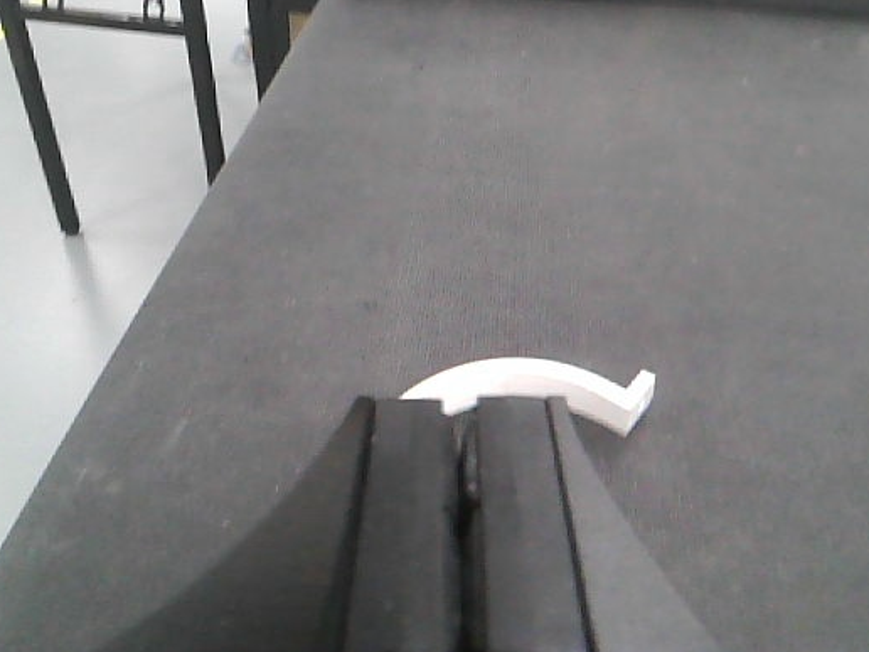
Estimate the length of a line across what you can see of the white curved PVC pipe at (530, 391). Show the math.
Real span ≈ 11.5 cm
Edge pixels: (425, 379), (649, 405)
Span in the image = √((649 - 425)² + (405 - 379)²) = 226 px
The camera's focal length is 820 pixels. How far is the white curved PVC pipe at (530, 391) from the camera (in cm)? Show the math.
Distance from the camera = focal length · real span / span in the image = 820 · 11.5 / 226 = 41.7 cm
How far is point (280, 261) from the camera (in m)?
0.537
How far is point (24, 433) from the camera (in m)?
1.411
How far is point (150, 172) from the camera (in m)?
2.059
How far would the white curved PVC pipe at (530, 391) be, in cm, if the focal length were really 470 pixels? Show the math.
Distance from the camera = focal length · real span / span in the image = 470 · 11.5 / 226 = 23.9 cm
